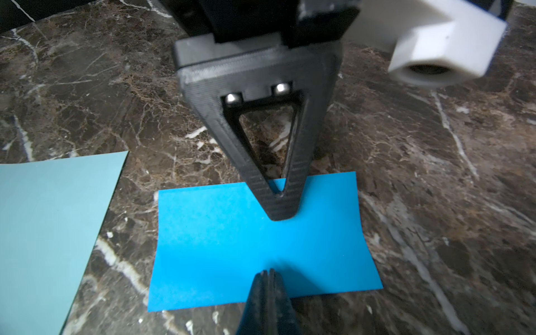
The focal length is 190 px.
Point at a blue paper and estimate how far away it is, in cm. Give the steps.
Pixel: (220, 240)
Edge pixels: (157, 251), (362, 230)
Size in the image = sqrt((362 - 157)**2 + (251 - 230)**2) = 206 px
True size ~ 11.5 cm
Depth = focal length * true size / size in the image = 190 * 11.5 / 206 = 10.6 cm
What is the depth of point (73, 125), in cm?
17.8
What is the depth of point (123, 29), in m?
0.280
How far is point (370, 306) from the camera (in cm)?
9.3
